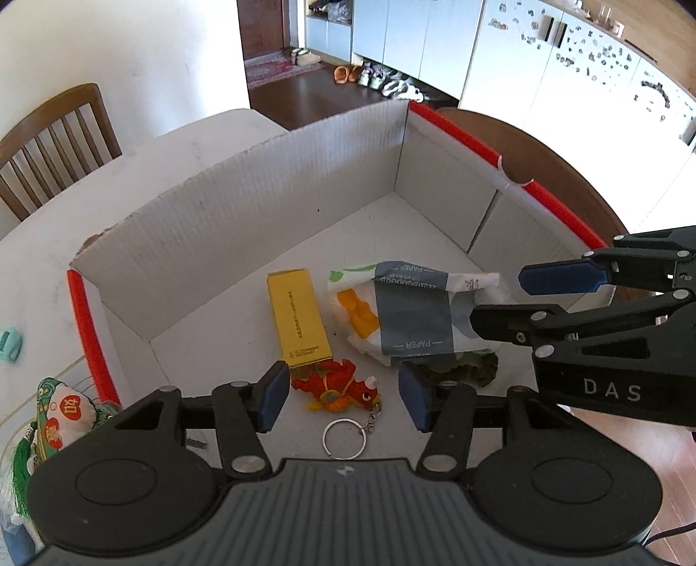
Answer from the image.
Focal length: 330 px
Prompt: Answer right or left: where is the yellow carton at 305,346 relative to the white cardboard box at 170,295 in the photo?
Response: right

Prompt: For grasp planning: is the width of the yellow carton at 305,346 more than 4cm? Reply YES or NO.
Response: NO

